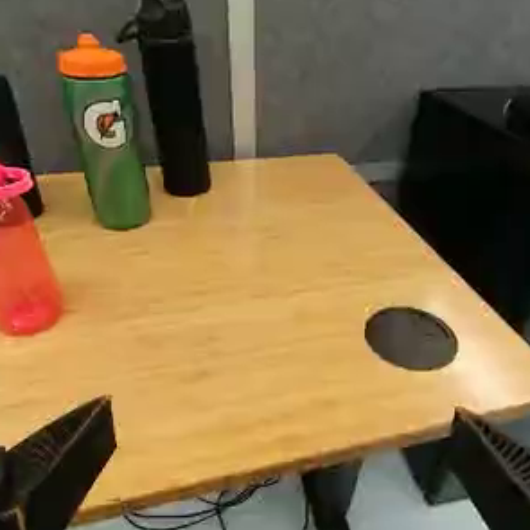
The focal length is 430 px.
### Which is nearer to the camera, would you say: the wooden table or the pink-red bottle at pixel <4, 250>?
pink-red bottle

### How far is the green bottle at pixel <112, 150> from where the picture was taken (inches)? Leave out the unit.
20.3

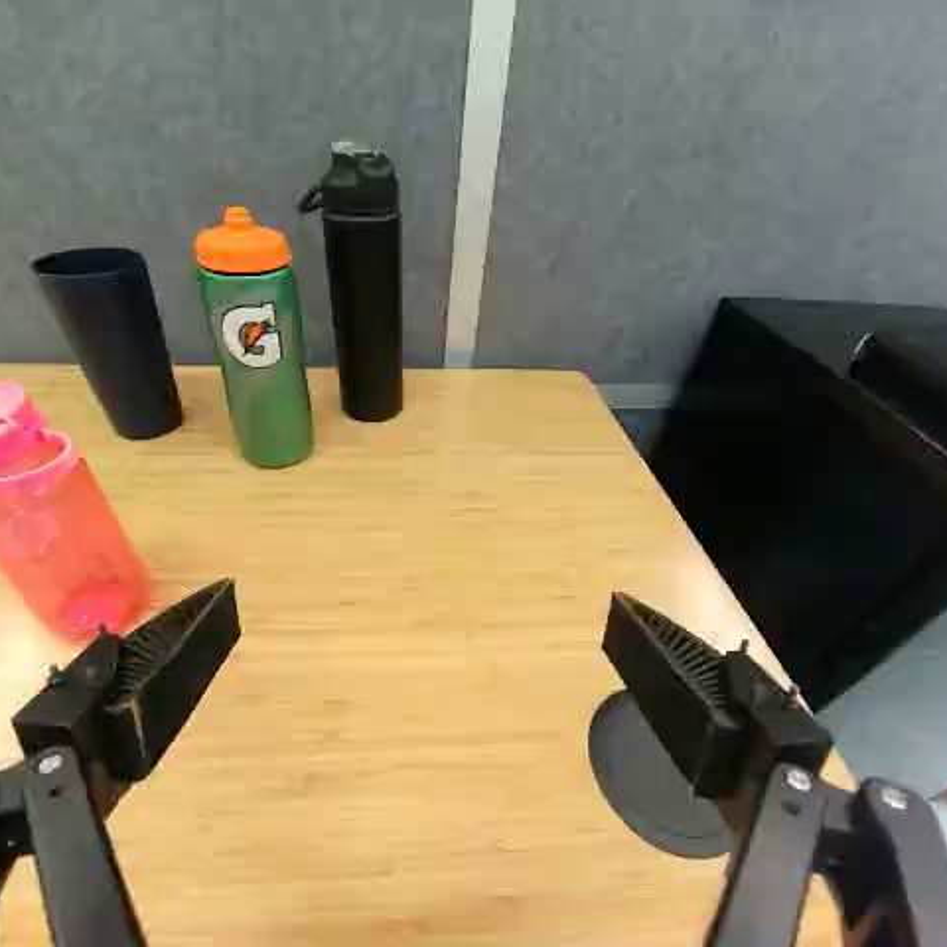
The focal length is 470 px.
### Which is nearer to the camera, would you say: the black cup or the pink bottle at pixel <66, 543>?
pink bottle

### How far is the grey divider from where the picture was taken (inches)? Leave out the unit.
19.0

